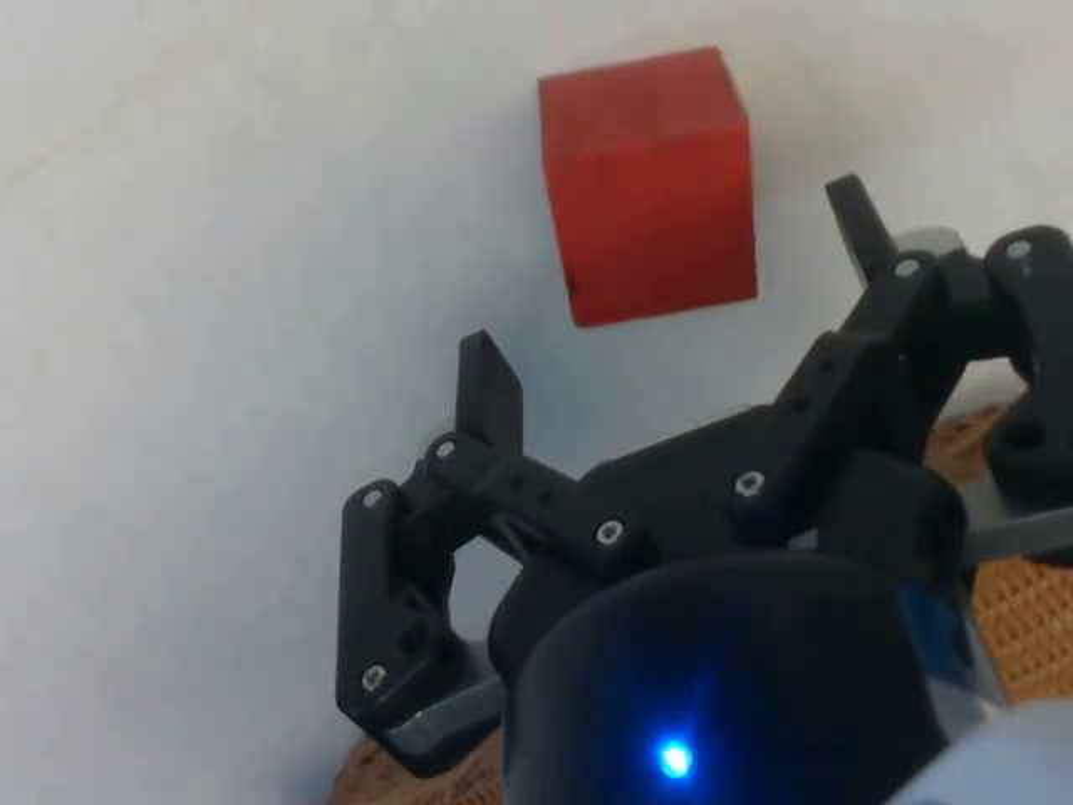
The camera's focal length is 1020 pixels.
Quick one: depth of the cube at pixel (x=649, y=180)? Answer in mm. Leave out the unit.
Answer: 239
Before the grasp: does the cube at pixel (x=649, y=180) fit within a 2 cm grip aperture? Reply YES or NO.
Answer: NO
